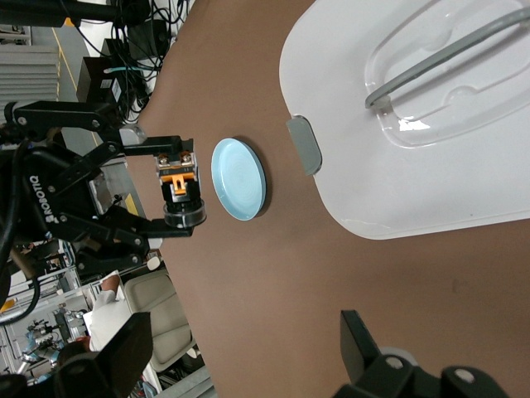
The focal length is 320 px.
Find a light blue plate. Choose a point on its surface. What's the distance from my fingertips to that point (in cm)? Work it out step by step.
Where the fingertips would meet: pixel (245, 317), depth ~ 16.4 cm
Light blue plate: pixel (238, 174), depth ~ 71.8 cm
Forward = object depth - fingertip depth = 71.8 - 16.4 = 55.4 cm
Right of the fingertips ~ -5.4 cm
Down from the fingertips ~ -11.7 cm
Distance = sqrt(forward**2 + right**2 + down**2) = sqrt(55.4**2 + (-5.4)**2 + (-11.7)**2) = 56.9 cm
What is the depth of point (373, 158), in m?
0.30
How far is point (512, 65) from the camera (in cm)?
20.7
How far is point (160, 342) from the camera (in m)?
1.47
